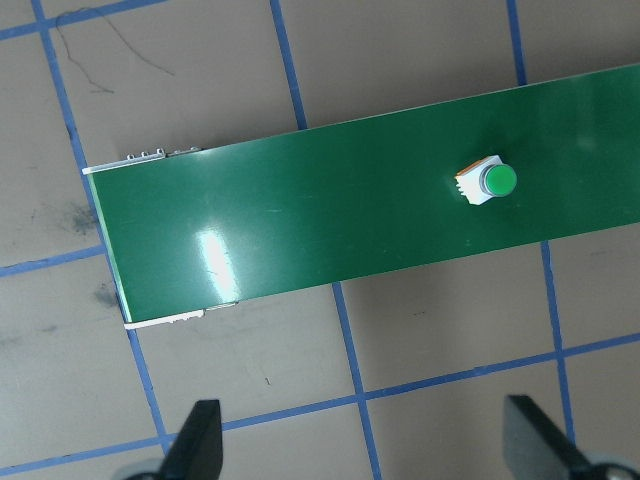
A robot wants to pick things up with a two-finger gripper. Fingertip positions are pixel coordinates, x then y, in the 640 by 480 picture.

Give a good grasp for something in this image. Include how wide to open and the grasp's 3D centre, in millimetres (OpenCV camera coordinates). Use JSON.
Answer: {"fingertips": [[461, 197], [508, 159]], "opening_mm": 53, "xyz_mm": [143, -52, 415]}

